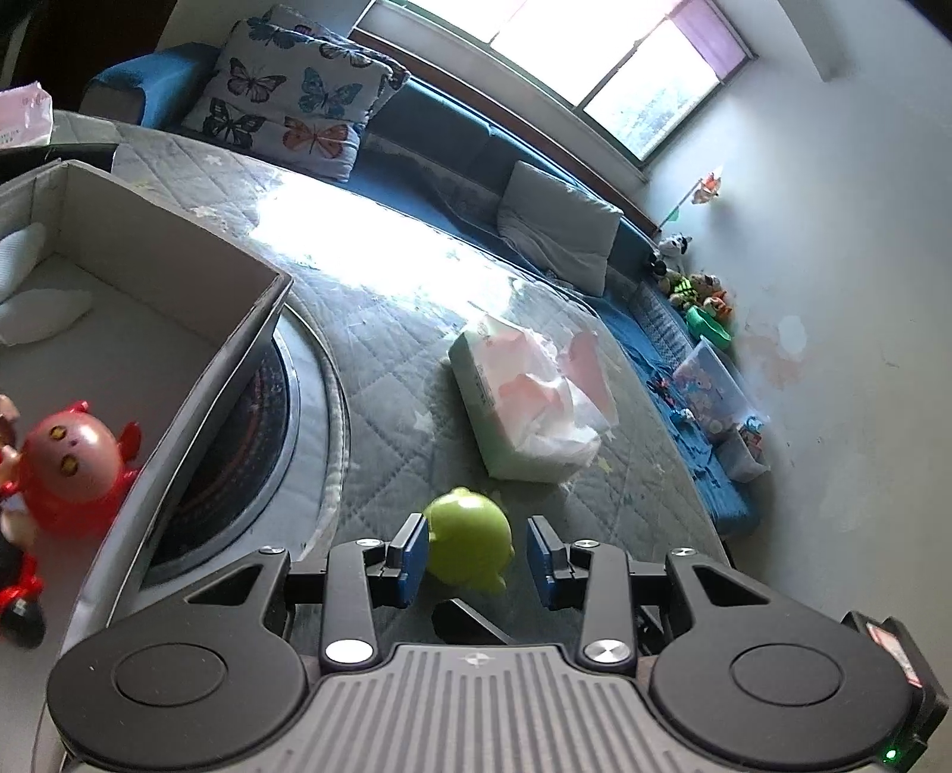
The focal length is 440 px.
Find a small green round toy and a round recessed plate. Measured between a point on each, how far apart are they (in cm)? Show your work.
Small green round toy: pixel (470, 537), depth ~ 20.3 cm
Round recessed plate: pixel (261, 429), depth ~ 22.2 cm
Gap in the image plane ~ 12.5 cm
Depth gap = 22.2 - 20.3 = 1.9 cm
Distance = sqrt(gap in the image plane**2 + depth gap**2) = sqrt(12.5**2 + 1.9**2) = 12.6 cm
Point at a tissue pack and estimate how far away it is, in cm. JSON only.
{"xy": [524, 403], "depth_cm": 28.6}
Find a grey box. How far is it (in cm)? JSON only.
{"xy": [178, 260], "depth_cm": 19.0}
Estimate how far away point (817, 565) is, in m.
1.350
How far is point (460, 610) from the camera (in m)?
0.193
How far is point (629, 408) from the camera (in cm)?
53.2
